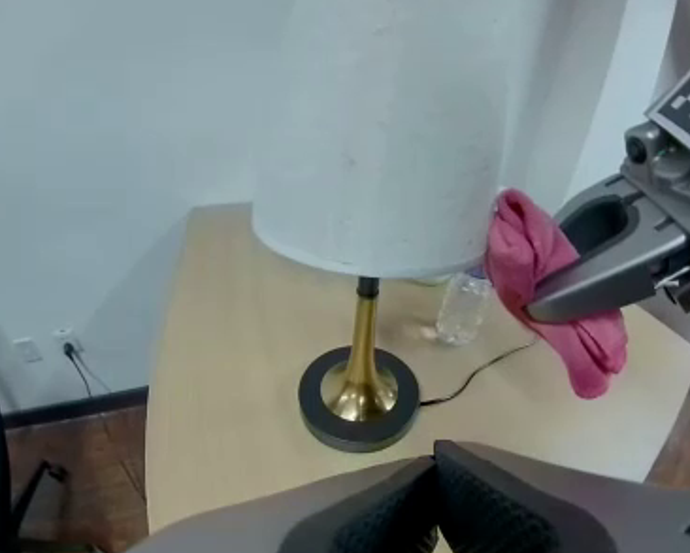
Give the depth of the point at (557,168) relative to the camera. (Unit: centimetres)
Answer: 98.4
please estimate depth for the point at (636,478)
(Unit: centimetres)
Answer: 16.5
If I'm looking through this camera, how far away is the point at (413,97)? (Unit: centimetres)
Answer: 10.2
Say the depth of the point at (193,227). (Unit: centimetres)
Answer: 71.0
